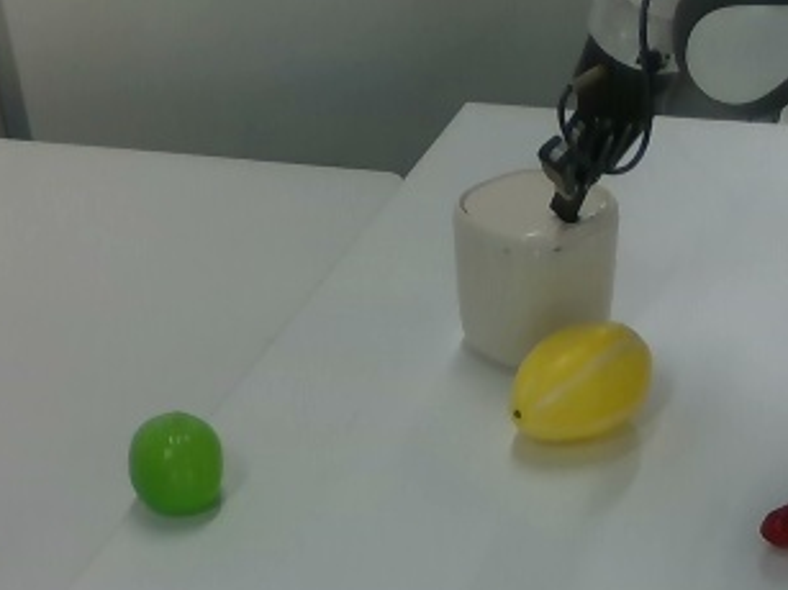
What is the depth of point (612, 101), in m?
1.203
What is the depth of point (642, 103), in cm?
120.3
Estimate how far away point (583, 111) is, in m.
1.223
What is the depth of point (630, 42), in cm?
115.4
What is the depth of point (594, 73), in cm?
119.9
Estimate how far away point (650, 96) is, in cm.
120.0
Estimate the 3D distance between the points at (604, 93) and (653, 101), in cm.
3.9
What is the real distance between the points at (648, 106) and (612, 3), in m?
0.092
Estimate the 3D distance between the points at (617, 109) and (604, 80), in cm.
2.5
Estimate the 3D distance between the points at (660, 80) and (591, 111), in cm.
5.9
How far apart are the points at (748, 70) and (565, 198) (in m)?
0.306
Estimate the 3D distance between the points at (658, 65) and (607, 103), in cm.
6.2
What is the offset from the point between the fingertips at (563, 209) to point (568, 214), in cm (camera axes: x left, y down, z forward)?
-0.3, 0.6, -1.0
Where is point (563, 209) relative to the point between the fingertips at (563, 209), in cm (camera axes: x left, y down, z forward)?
0.2, 0.4, -1.8
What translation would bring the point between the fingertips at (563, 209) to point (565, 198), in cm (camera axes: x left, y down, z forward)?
0.1, -0.3, -2.6
